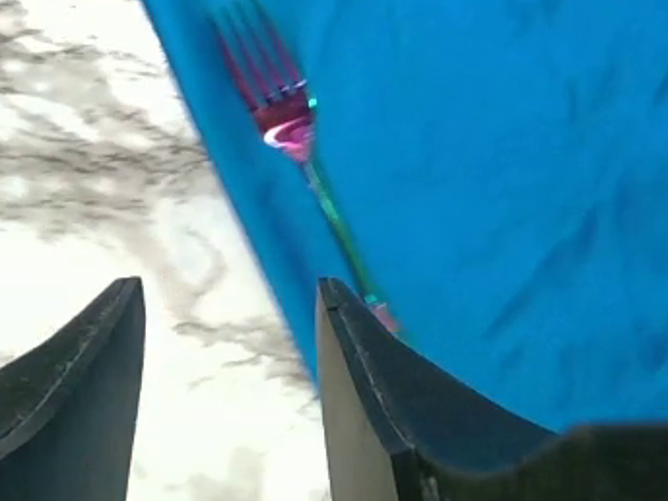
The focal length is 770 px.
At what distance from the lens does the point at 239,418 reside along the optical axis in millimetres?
339

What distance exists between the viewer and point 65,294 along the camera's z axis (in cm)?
33.3

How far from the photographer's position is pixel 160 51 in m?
0.317

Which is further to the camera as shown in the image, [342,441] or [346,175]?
[346,175]

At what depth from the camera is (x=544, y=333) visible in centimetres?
33.0

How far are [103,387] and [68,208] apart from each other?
9.39 inches

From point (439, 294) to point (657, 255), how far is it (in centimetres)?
8.9

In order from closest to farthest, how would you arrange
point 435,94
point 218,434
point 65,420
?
point 65,420, point 435,94, point 218,434

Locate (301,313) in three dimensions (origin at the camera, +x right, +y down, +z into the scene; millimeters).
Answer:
(-14, 26, 326)

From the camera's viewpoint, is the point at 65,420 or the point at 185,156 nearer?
the point at 65,420

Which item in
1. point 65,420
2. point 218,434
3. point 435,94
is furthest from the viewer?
point 218,434

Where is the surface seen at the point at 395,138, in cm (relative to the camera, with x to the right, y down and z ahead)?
(2.5, -4.7, 32.0)

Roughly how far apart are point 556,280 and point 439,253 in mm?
49

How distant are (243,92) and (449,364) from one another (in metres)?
0.144

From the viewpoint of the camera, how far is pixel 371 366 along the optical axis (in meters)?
0.100

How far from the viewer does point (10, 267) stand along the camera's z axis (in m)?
0.332

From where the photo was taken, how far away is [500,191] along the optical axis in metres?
0.322

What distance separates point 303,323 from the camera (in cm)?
32.7

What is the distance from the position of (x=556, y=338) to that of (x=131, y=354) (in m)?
0.238

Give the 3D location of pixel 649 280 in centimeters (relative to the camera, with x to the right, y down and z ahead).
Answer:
(12.8, 1.2, 32.6)

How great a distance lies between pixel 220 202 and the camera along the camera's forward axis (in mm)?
326

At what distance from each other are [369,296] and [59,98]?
0.525 ft
